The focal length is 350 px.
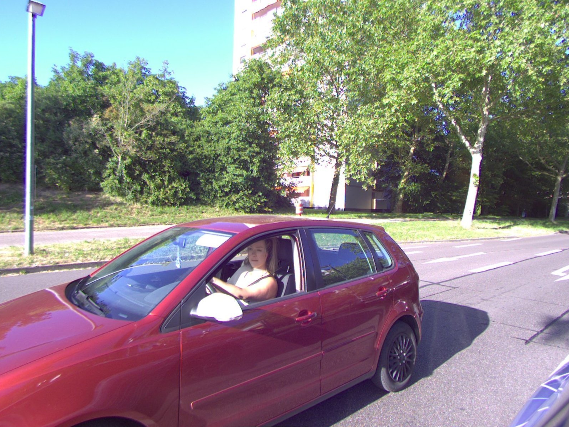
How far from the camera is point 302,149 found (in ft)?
69.8

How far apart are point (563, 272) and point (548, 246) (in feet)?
26.8

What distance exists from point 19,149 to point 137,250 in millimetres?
19648

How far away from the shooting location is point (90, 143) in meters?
19.4

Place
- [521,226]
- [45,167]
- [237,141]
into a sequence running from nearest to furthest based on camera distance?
[45,167] < [237,141] < [521,226]

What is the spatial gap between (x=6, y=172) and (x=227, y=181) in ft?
36.9

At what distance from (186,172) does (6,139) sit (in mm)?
10640

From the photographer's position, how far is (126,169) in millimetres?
18951

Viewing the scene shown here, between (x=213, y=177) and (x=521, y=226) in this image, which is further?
(x=521, y=226)

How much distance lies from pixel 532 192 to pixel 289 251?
56.8 m

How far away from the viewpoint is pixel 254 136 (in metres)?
23.1

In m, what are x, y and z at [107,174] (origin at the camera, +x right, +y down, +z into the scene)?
(-9.82, -2.05, 19.09)

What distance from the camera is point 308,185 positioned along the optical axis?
1922 inches

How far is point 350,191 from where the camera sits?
46.0 meters

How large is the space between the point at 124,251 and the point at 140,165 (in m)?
18.4

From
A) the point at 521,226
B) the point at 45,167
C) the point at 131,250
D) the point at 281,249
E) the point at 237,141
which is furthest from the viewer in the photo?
the point at 521,226

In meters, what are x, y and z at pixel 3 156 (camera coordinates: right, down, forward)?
(-14.26, -2.78, 17.22)

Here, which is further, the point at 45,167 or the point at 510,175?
the point at 510,175

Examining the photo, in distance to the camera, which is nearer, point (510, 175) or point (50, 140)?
point (50, 140)

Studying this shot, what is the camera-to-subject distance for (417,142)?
136ft

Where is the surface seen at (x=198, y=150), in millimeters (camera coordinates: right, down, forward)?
(-5364, -3752, 21640)

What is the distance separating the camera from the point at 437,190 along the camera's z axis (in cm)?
3914

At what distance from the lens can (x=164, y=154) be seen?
20.7m
